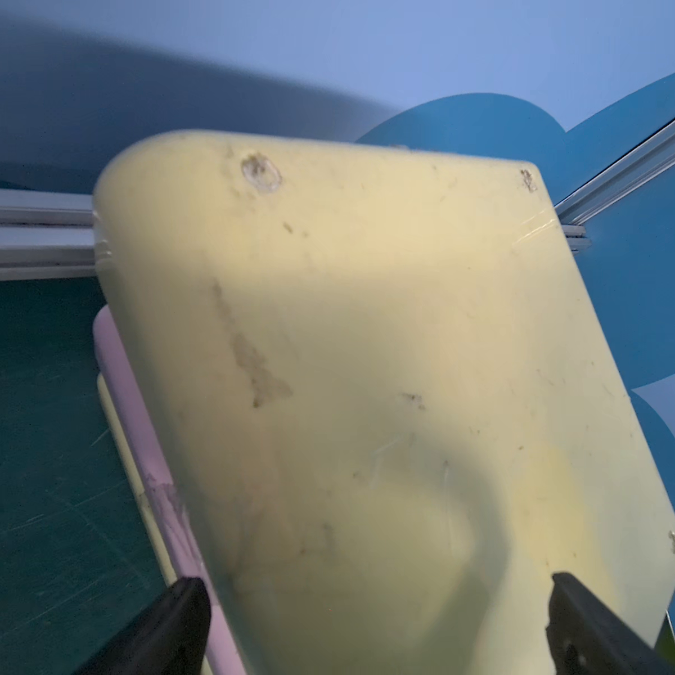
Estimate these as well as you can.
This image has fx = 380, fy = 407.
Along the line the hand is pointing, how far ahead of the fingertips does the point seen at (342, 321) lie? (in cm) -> 2.6 cm
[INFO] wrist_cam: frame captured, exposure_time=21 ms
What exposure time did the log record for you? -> The log recorded an exposure time of 21 ms.
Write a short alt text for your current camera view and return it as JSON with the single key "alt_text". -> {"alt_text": "A scuffed, pale yellow rounded panel close to the camera, with pink and yellow edges behind it and a blue wall in the background."}
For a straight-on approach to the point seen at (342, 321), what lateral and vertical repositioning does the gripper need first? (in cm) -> 1.0 cm left and 5.0 cm up
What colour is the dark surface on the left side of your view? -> It is dark green.
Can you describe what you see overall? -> A large, smooth object with rounded corners and worn, dirty marks fills most of my view, with the edges of similar pieces behind it. In the background there are walls with a curved pattern and metallic-looking strips. Two dark shapes, probably my gripper's fingers, show at the bottom corners.
